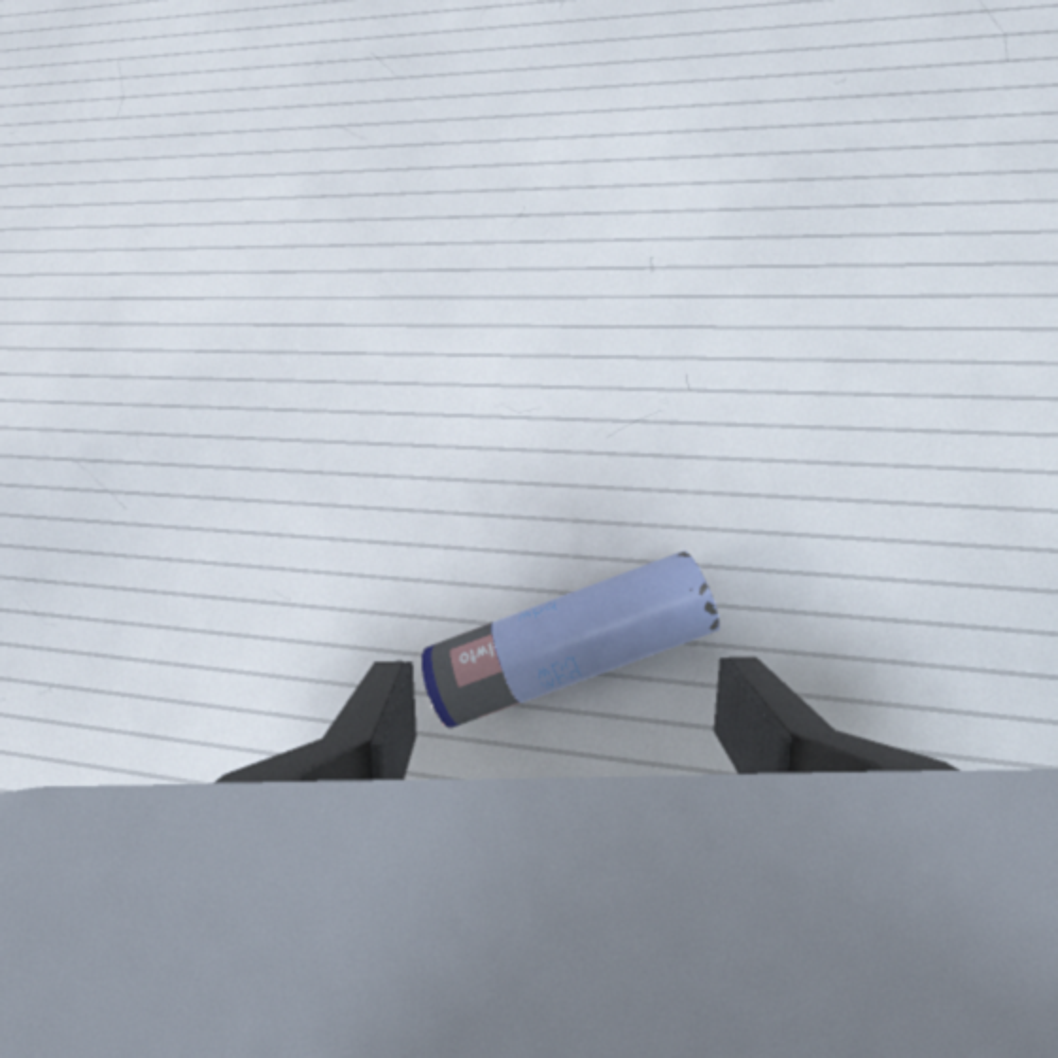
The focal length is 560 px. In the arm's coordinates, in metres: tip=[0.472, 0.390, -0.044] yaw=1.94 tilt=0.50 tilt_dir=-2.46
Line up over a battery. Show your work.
Battery: at (569, 639)
Going straight down, the gripper lands at: (576, 688)
Offset right in the picture ≈ 0.000 m
Offset up in the picture ≈ 0.012 m
Picture right, in the arm's axes = (cos(yaw), sin(yaw)) = (cos(1.94), sin(1.94)) = (-0.361, 0.933)
Picture up, in the arm's axes = (-sin(yaw), cos(yaw)) = (-0.933, -0.361)
Move = offset right × picture right + offset up × picture up = 0.000 × (-0.361, 0.933) + 0.012 × (-0.933, -0.361) = (-0.011, -0.004) m
New position = tip + move = (0.472, 0.390) + (-0.011, -0.004) = (0.461, 0.386) m
Length of the move = √((-0.011)² + (-0.004)²) = 0.012 m
Already lined up (within 0.02 m)? 0.012 < 0.02, so yes
